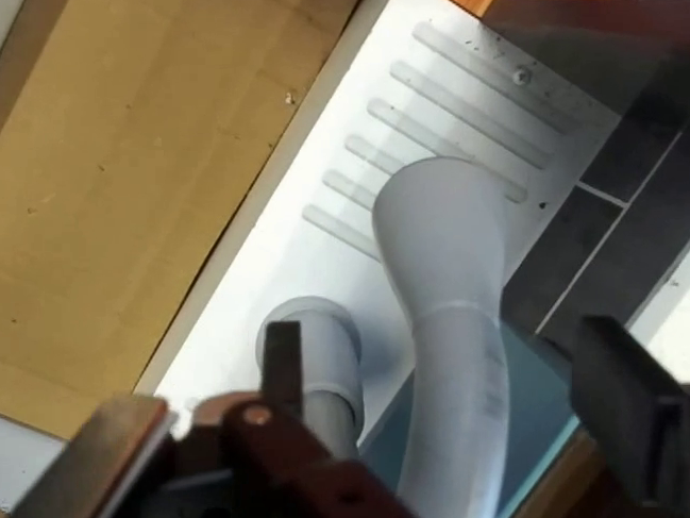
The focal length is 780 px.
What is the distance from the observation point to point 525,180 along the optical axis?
1.135 ft

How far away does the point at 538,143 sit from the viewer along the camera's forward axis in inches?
13.46

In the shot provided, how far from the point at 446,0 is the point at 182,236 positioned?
0.195 m

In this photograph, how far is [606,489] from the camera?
26.3 cm

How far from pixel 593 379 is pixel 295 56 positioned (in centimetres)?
29.5

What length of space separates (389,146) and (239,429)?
9.14 inches

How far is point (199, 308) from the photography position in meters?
0.370

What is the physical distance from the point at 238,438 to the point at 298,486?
2.2cm

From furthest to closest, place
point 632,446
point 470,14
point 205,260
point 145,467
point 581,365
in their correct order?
point 205,260 → point 470,14 → point 581,365 → point 632,446 → point 145,467

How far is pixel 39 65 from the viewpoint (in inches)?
15.39

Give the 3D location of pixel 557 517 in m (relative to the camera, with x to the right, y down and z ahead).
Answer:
(0.073, 0.089, 0.268)

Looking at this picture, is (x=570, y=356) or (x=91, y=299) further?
(x=91, y=299)

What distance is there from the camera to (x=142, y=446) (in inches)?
4.31

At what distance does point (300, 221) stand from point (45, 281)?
174 millimetres

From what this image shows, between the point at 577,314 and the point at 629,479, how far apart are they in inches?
6.18

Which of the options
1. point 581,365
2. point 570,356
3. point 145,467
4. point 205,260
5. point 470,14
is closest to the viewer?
point 145,467

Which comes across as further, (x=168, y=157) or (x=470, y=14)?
(x=168, y=157)

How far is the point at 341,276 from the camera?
0.346 metres

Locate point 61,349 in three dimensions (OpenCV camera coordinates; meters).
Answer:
(-0.163, 0.052, 0.440)

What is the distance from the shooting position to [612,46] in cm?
23.3

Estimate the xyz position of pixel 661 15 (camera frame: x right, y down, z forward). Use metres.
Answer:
(0.080, -0.062, 0.203)

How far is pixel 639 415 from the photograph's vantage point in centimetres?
13.9

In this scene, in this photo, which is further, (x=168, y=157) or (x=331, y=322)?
(x=168, y=157)
